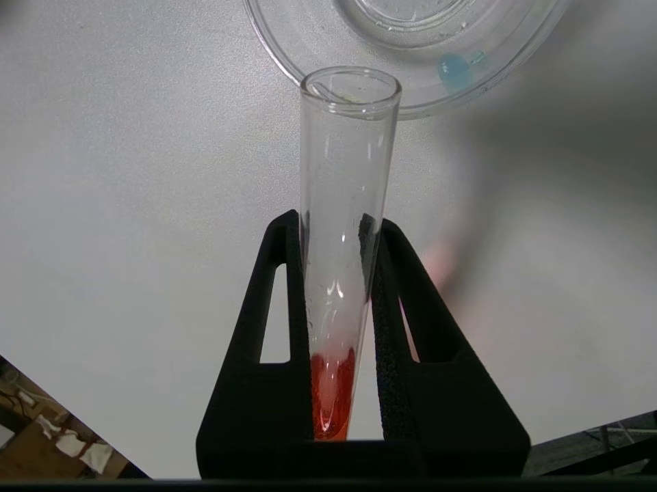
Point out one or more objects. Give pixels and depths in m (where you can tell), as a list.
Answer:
- container (274, 42): 0.172 m
- orange-red liquid (332, 389)

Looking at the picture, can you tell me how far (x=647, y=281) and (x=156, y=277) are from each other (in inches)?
9.38

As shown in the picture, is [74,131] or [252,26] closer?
[252,26]

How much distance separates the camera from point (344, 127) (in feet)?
0.309

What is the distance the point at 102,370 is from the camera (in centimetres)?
32.4

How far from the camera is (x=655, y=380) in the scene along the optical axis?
0.198 m

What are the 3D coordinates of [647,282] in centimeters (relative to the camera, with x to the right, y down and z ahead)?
(12.3, 1.4, 17.9)

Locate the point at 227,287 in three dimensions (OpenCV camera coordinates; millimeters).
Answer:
(-57, 23, 244)

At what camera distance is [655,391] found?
0.659 feet

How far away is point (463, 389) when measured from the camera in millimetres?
77

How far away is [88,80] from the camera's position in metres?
0.203

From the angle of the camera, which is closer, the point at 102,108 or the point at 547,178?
the point at 547,178

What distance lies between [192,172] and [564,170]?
16.0 cm

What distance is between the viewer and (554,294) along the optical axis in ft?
0.628

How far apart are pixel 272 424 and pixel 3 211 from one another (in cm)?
28.6

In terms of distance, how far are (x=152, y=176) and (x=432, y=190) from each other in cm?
13.8

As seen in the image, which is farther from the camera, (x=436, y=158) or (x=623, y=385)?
(x=623, y=385)

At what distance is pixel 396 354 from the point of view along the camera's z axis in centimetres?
8.5
